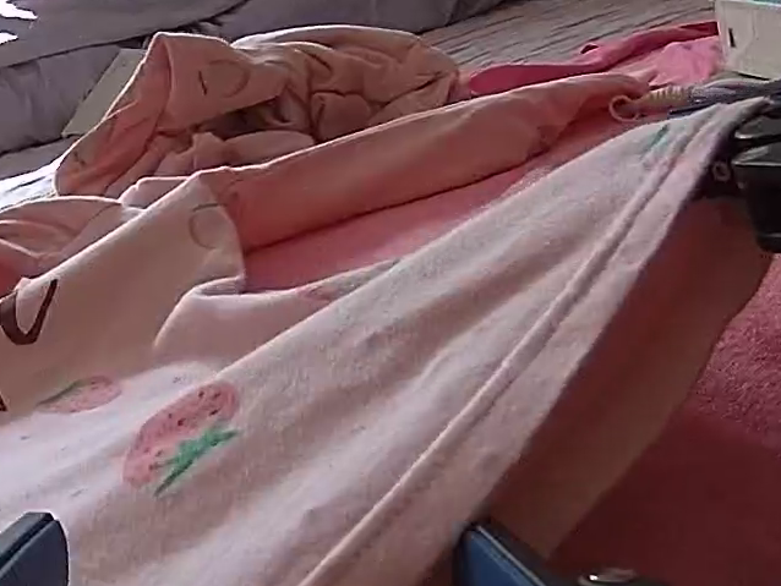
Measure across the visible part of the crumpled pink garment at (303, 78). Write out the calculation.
Physical size ≈ 23.8 cm
Edges: (96, 124), (436, 49)
Apparent size = √((436 − 96)² + (124 − 49)²) = 348 px
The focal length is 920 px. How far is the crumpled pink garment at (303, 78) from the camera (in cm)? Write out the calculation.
Distance = focal length × physical size / apparent size = 920 × 23.8 / 348 = 62.9 cm
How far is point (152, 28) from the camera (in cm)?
111.0
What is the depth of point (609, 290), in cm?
15.5
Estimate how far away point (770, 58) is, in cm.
49.8
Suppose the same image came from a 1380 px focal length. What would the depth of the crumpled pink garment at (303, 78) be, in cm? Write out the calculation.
Distance = focal length × physical size / apparent size = 1380 × 23.8 / 348 = 94.4 cm
